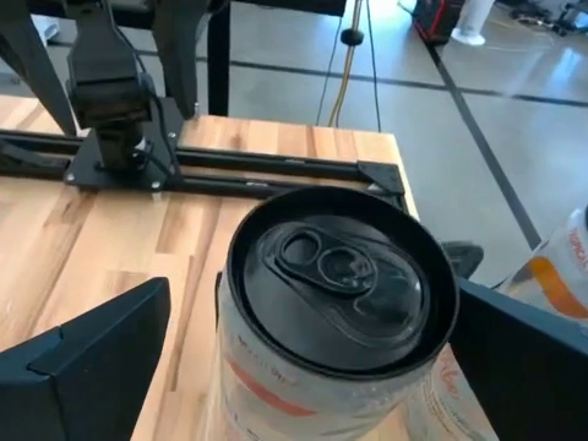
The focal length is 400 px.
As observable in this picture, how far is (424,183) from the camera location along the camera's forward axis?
2.006 m

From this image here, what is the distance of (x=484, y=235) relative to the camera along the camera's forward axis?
1809mm

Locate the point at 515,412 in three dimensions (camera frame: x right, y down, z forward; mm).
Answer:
(44, 38, 81)

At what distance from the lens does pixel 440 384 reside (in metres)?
0.186

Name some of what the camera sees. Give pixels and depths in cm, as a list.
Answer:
- can (330,265): 9.6 cm

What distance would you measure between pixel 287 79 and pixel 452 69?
1264mm

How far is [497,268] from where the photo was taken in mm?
1682

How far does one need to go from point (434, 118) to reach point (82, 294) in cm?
239.9

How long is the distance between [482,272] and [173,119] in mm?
1476

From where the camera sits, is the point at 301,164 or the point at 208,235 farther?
the point at 301,164

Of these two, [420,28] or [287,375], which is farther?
[420,28]

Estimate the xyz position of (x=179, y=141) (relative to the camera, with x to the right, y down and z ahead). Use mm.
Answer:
(-173, -119, 592)

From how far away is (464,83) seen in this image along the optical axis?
2805 millimetres

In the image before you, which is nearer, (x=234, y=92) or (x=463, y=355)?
(x=463, y=355)

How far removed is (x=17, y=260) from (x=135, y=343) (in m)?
0.434

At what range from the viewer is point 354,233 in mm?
106

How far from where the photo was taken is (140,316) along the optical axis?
3.34 inches

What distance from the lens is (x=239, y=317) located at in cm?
8.6
